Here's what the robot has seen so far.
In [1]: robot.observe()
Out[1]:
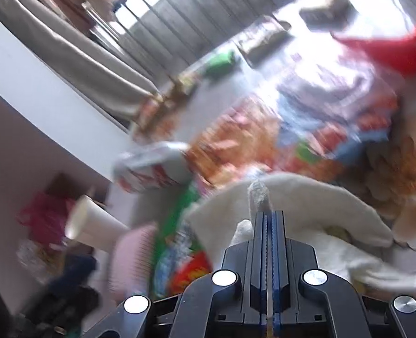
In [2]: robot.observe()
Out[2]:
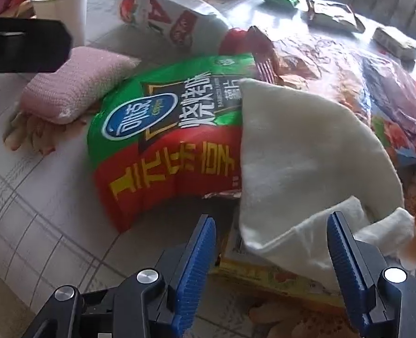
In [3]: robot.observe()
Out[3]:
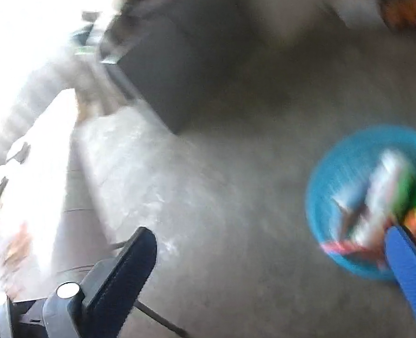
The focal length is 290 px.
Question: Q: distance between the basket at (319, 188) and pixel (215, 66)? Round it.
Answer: 0.8 meters

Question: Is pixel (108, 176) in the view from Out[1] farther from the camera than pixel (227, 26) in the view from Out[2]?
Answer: Yes

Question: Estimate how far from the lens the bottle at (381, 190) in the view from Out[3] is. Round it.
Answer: 0.4 meters

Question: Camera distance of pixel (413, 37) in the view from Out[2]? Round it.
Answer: 1.5 meters

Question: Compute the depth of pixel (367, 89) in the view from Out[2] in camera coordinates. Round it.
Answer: 0.2 meters

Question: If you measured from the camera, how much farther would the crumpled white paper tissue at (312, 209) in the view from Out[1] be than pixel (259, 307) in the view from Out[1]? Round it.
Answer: 0.1 meters

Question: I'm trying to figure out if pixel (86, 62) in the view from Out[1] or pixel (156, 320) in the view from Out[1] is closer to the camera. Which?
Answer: Pixel (156, 320) in the view from Out[1]

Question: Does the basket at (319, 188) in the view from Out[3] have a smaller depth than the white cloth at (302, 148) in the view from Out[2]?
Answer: No

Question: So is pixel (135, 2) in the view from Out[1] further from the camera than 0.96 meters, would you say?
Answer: Yes

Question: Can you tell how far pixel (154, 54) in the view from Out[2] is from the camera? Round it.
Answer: 0.3 meters

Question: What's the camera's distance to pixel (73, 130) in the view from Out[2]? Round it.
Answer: 0.2 meters

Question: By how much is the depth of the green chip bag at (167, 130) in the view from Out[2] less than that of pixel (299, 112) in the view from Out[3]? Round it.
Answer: 0.7 meters

